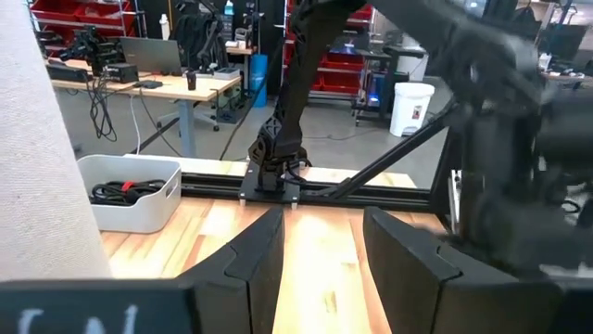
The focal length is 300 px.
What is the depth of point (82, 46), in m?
1.827
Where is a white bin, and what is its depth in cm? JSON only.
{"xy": [414, 93], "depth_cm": 345.4}
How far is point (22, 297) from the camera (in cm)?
3.5
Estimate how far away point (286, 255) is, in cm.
50.1
